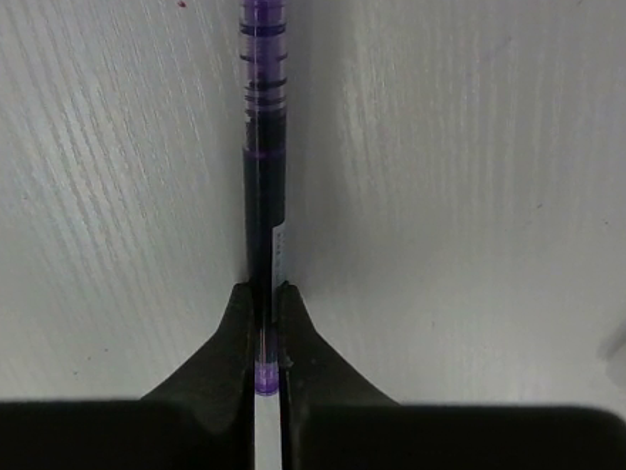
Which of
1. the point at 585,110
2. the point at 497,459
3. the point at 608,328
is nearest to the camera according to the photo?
the point at 497,459

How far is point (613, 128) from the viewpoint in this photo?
0.137 m

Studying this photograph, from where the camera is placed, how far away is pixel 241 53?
116 millimetres

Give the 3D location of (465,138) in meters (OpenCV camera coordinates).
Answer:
(0.036, -0.023, 0.134)

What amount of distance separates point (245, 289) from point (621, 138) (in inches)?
3.89

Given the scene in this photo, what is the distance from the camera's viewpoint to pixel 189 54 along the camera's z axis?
116 mm

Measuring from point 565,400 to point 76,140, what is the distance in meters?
0.172

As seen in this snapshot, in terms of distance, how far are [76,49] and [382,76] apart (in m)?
0.066

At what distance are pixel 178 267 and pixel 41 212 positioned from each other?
36 mm

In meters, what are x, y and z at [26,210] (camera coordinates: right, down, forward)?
(-0.070, -0.006, 0.131)

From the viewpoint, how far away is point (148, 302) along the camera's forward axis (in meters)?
0.150

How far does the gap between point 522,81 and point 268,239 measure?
0.069 m

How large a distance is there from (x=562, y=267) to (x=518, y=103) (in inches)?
2.10

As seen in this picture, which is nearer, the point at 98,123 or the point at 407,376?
the point at 98,123

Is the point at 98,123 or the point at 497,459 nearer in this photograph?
the point at 497,459

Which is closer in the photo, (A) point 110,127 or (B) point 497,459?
(B) point 497,459

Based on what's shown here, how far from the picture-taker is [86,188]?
0.425 feet

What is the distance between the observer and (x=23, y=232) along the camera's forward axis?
13.4 centimetres

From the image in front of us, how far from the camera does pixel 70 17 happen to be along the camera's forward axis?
4.28 inches

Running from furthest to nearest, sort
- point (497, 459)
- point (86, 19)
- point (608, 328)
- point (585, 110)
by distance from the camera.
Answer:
1. point (608, 328)
2. point (585, 110)
3. point (86, 19)
4. point (497, 459)

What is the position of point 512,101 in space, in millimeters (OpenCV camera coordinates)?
(46, -31, 130)

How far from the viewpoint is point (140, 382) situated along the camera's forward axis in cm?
16.7

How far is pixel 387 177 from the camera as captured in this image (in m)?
0.137
